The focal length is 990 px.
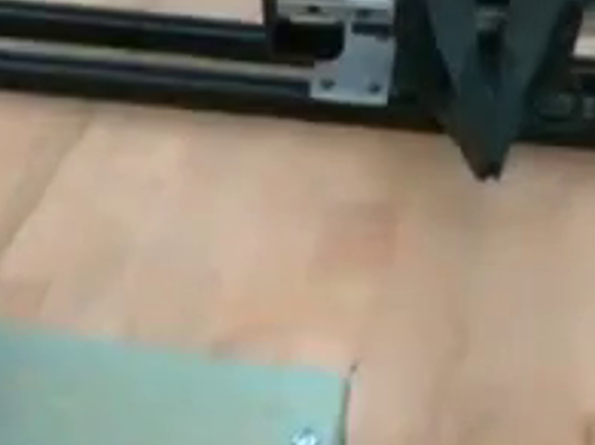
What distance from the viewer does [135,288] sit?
1.916 feet

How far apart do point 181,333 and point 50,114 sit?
207mm

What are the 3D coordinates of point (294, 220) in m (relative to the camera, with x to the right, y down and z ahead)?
(0.000, 0.000, 0.616)

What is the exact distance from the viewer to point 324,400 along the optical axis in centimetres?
34.3

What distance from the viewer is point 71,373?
0.36 meters

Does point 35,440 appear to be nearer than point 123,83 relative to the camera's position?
Yes

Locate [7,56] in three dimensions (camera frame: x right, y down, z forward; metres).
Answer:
(-0.189, -0.108, 0.708)

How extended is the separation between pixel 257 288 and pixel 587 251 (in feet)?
0.66

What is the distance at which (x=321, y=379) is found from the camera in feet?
1.15

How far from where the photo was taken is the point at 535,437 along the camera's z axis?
0.50 meters

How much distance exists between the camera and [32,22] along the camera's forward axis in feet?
2.41

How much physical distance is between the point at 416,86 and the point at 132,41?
1.151ft

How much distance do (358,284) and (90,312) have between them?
0.497 ft

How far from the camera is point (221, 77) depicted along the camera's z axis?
2.269ft

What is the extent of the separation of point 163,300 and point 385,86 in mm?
208

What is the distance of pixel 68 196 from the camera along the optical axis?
637 mm

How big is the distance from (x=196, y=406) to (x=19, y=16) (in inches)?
18.29

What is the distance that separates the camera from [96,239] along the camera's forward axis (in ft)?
2.01

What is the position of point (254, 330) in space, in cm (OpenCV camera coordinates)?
(-2.2, 6.1, 55.9)
